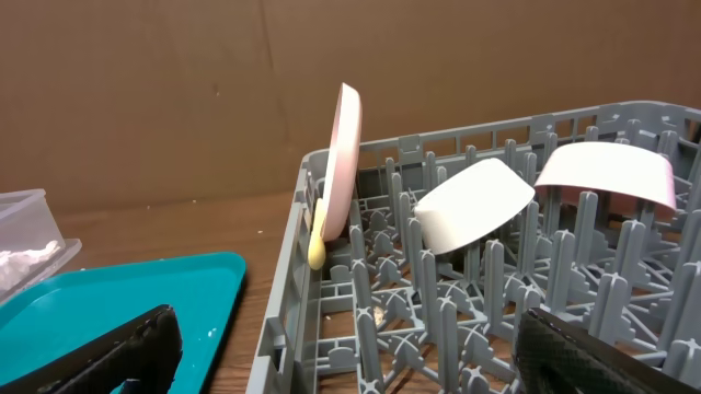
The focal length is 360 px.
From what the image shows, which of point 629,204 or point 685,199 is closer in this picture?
point 629,204

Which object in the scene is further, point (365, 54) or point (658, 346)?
point (365, 54)

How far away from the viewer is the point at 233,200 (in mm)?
648

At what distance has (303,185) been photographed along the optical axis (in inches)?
15.75

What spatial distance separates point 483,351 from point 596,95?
0.48 m

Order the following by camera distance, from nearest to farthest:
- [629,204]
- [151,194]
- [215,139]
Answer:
[629,204] < [215,139] < [151,194]

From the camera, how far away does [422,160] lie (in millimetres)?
511

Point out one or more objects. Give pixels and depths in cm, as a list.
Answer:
- plain brown board [165, 100]: 60.0 cm

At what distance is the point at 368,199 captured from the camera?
0.53 m

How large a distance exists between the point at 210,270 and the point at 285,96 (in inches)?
11.75

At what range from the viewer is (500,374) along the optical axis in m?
0.26

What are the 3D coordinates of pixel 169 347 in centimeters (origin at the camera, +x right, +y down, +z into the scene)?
(-4.5, 3.8, 8.9)

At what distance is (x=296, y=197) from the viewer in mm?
376

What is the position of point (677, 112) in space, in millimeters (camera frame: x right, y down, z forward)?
(401, -101, 427)

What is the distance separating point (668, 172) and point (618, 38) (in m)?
0.31

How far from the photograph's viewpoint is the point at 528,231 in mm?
316

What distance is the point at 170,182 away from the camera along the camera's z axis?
671 mm

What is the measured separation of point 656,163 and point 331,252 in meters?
0.32
